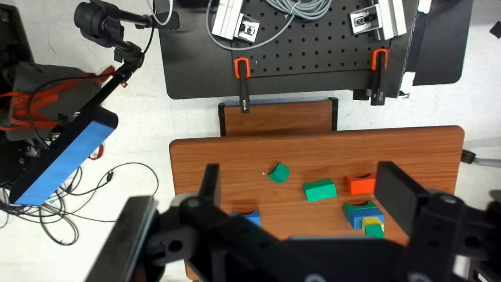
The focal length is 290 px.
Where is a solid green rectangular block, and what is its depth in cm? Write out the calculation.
Pixel: (319, 189)
Edge pixels: (305, 193), (335, 186)
Apparent size = sqrt((335 - 305)^2 + (193 - 186)^2) = 31 px
Real size ≈ 6.2 cm
Depth = focal length * real size / apparent size = 290 * 6.2 / 31 = 58.0 cm
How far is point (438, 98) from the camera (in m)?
1.319
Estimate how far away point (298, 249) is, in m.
0.086
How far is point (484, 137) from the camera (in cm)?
138.0
